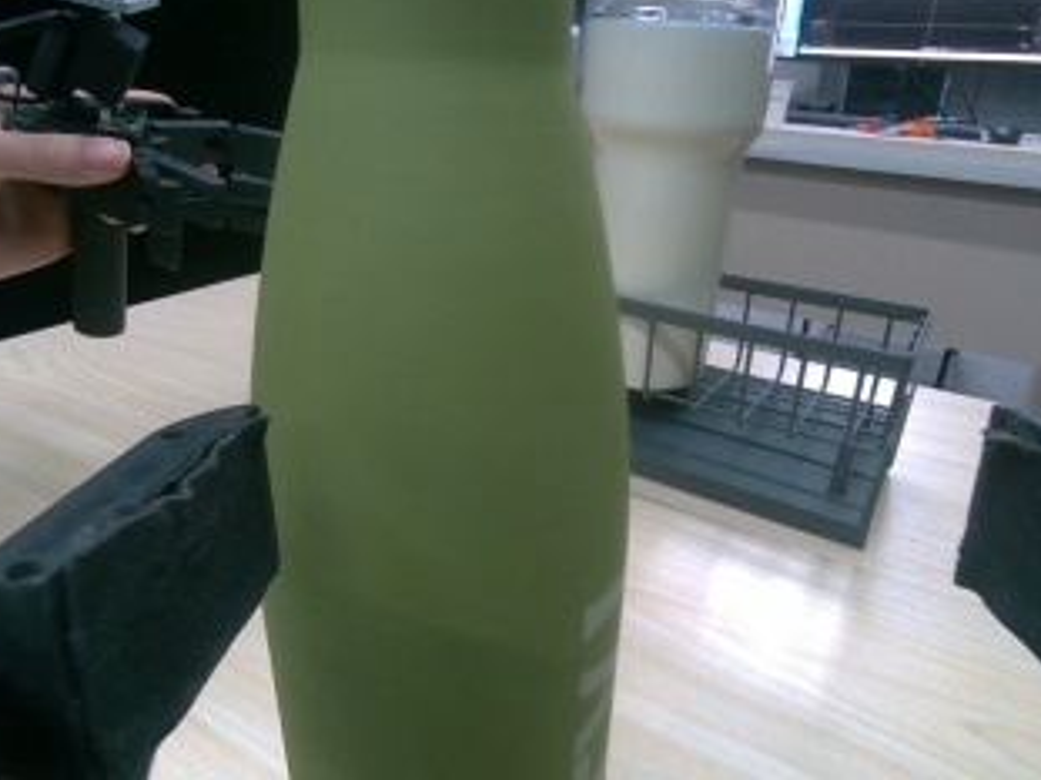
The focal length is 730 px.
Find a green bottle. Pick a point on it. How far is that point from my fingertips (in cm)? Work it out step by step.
Where the fingertips would meet: at (605, 421), depth: about 11.2 cm
Green bottle: at (436, 369), depth: about 9.3 cm
Forward = object depth - fingertip depth = 9.3 - 11.2 = -1.9 cm
Right of the fingertips: about -2.3 cm
Down from the fingertips: about -0.8 cm
Straight-line distance = sqrt(forward^2 + right^2 + down^2) = sqrt((-1.9)^2 + (-2.3)^2 + (-0.8)^2) = 3.1 cm
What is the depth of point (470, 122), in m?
0.087
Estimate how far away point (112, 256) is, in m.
0.357
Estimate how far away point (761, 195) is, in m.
1.676
